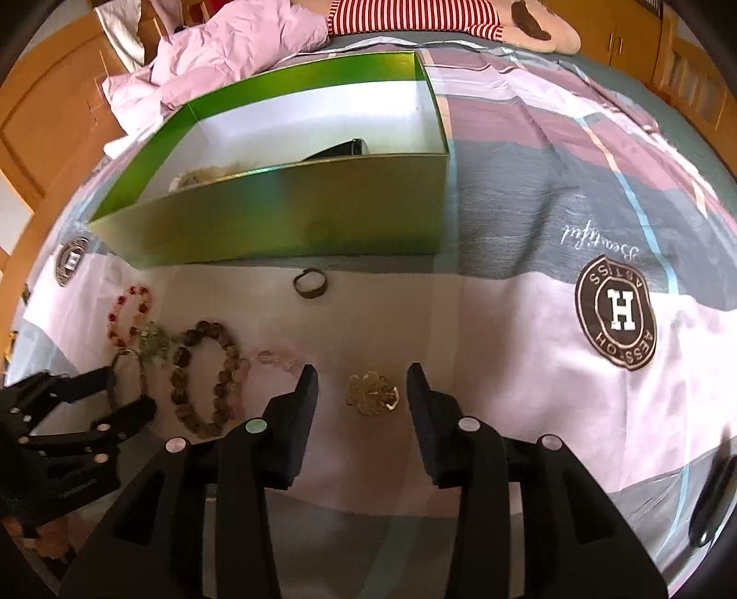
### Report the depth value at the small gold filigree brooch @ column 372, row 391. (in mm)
In this image, the depth of the small gold filigree brooch @ column 372, row 391 is roughly 136 mm.

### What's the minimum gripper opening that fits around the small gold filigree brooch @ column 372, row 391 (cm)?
The small gold filigree brooch @ column 372, row 391 is approximately 2.6 cm in width.

